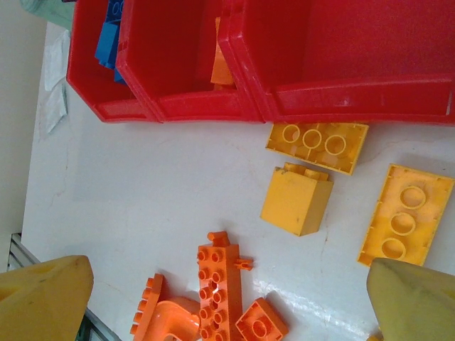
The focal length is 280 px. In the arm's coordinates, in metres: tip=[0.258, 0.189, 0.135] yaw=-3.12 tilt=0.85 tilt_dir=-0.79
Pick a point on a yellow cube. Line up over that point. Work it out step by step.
Yellow cube: pixel (299, 192)
Where the gripper would land: (342, 235)
Error right in the image ~ -0.015 m
Error up in the image ~ 0.029 m
Image right, in the arm's axes = (cos(yaw), sin(yaw)) = (cos(-3.12), sin(-3.12)) = (-1.000, -0.022)
Image up, in the arm's axes = (-sin(yaw), cos(yaw)) = (0.022, -1.000)
Move = error right * image right + error up * image up = -0.015 * (-1.000, -0.022) + 0.029 * (0.022, -1.000) = (0.016, -0.029) m
New position = tip + move = (0.258, 0.189) + (0.016, -0.029) = (0.274, 0.160) m
Distance to move = sqrt(0.016**2 + (-0.029)**2) = 0.033 m
Lined up before the move (within 0.02 m)? 0.033 >= 0.02, so no
